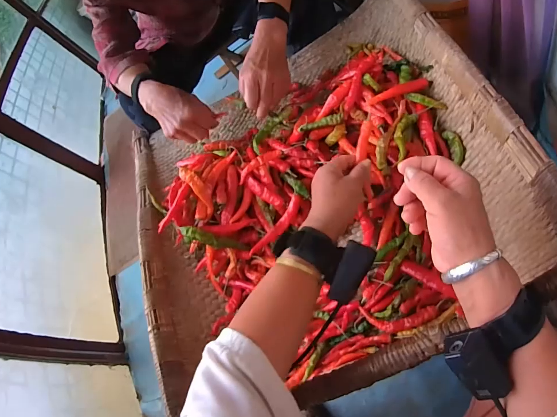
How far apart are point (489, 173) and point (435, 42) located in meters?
0.22

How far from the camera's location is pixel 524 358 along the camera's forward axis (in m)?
0.20

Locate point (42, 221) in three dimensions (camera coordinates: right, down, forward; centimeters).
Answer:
(-82.7, 4.0, 102.5)

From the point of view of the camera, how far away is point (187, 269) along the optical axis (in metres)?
0.56

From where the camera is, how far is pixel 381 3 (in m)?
0.56

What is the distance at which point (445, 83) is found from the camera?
450 millimetres

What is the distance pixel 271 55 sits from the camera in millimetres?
533

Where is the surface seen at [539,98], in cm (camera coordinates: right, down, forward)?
(52.4, -23.2, 55.1)

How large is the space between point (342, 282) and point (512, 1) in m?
0.55

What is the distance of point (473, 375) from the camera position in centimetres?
20.6

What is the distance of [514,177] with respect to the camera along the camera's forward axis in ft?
1.15

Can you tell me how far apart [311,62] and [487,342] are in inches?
22.29

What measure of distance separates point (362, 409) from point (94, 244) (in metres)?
1.07

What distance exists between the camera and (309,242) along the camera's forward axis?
0.37 meters

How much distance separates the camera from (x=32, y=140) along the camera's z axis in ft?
3.65

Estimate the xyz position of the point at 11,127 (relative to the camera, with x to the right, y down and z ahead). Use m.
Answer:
(-1.028, -0.301, 1.030)

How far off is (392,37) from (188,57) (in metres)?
0.54
